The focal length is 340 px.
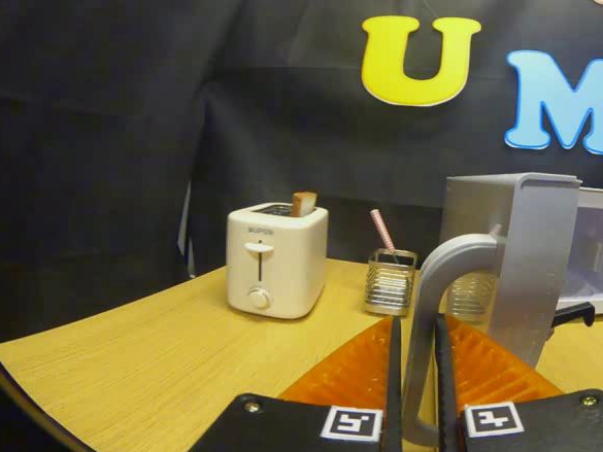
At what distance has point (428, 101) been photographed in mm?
707

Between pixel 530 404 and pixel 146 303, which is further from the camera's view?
pixel 146 303

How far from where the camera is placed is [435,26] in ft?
2.235

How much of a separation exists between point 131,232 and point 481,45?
3.407 ft

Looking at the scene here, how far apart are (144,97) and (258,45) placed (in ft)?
1.236

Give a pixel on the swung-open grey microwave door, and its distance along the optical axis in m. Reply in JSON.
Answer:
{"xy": [525, 255], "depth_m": 0.102}

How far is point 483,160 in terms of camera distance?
2.209ft

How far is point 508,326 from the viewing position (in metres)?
0.110

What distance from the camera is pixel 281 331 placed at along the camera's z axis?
44.1cm

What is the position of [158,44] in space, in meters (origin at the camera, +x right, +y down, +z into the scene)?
(-0.421, -0.491, 0.703)

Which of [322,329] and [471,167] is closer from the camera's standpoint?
[322,329]

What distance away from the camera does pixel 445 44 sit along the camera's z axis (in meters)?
0.674

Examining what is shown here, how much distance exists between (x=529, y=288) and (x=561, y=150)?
72.6cm

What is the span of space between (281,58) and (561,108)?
758 millimetres

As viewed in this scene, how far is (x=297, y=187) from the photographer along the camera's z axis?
87.6 centimetres

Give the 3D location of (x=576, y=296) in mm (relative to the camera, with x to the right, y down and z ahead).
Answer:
(415, 148, 393)

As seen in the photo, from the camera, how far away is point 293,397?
0.290 ft

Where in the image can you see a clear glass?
(390, 286)

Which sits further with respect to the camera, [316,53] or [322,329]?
[316,53]
